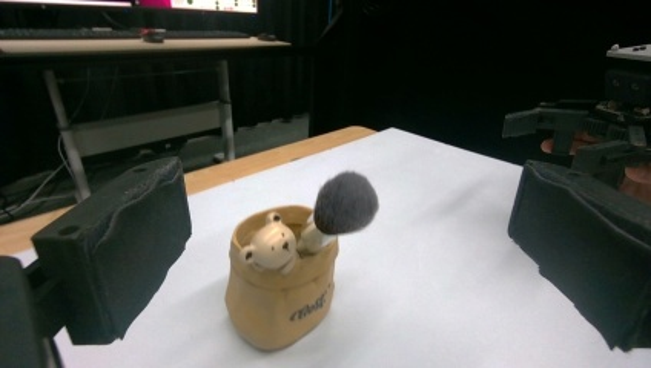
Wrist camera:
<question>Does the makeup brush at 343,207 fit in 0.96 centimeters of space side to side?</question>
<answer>Nope.</answer>
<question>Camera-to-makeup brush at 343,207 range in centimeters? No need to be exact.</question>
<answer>Around 16 centimeters.</answer>
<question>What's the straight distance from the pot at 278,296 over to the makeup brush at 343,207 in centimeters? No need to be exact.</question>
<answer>Around 10 centimeters.</answer>
